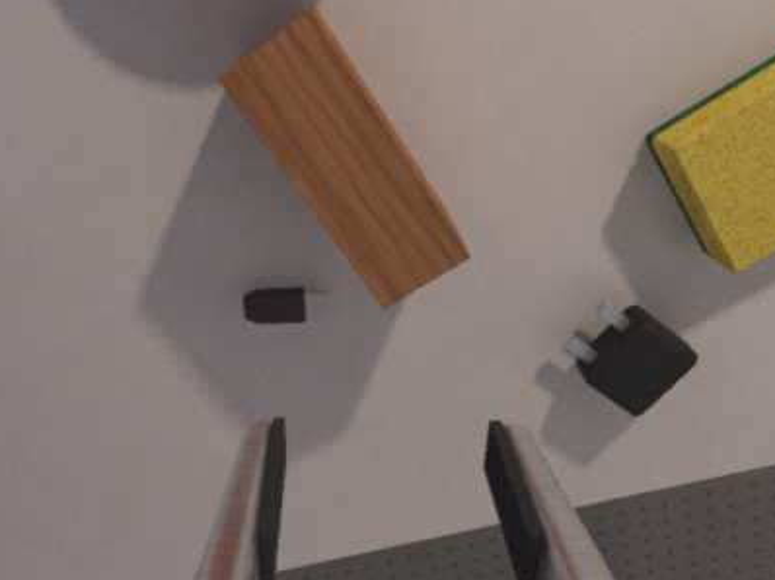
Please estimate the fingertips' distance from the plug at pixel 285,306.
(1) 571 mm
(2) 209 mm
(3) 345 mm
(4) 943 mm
(2)
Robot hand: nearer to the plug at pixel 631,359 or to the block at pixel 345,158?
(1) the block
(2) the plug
(1)
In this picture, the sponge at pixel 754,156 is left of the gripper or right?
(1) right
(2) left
(1)
